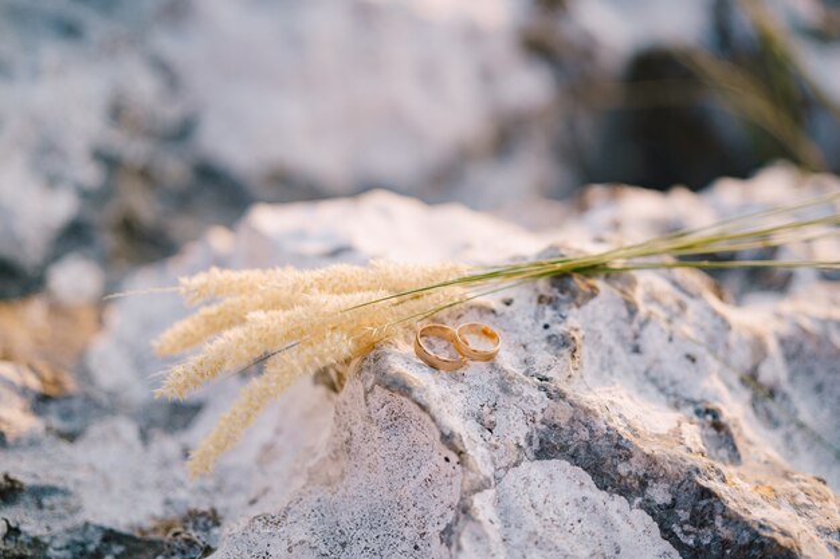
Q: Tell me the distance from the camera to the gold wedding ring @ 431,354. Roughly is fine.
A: 0.44 meters
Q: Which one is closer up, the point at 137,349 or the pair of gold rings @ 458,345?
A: the pair of gold rings @ 458,345
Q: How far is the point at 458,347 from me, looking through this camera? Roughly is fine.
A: 0.45 meters
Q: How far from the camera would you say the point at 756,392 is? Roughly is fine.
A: 0.52 meters
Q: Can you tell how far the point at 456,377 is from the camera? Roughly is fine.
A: 0.45 meters
